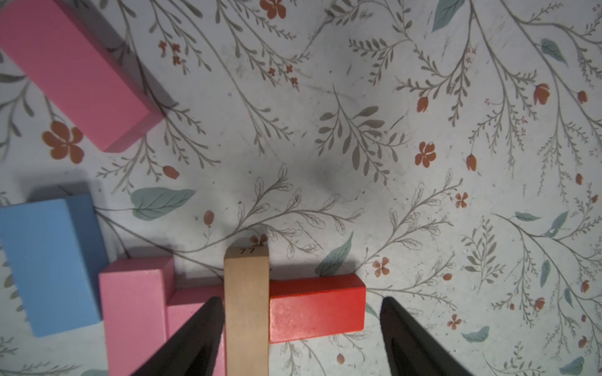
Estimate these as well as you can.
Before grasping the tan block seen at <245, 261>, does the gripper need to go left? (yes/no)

yes

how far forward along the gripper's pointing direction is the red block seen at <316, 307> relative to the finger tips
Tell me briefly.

About 1.9 centimeters, forward only.

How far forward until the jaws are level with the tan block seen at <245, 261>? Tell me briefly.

About 2.3 centimeters along the axis.

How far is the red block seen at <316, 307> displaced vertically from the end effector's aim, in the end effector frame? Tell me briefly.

Just 2.8 centimeters down.

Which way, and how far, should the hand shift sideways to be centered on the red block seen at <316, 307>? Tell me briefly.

0.9 centimeters right, more or less.

